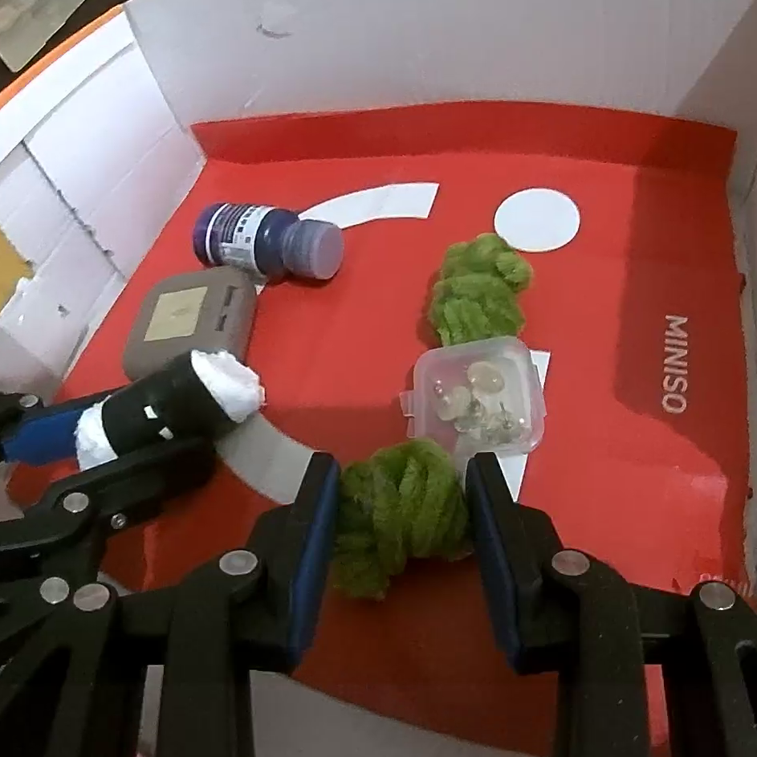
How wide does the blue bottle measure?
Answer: 1.0 inches.
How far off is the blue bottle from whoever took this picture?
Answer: 6.7 inches.
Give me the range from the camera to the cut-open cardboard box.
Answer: 4.3 inches.
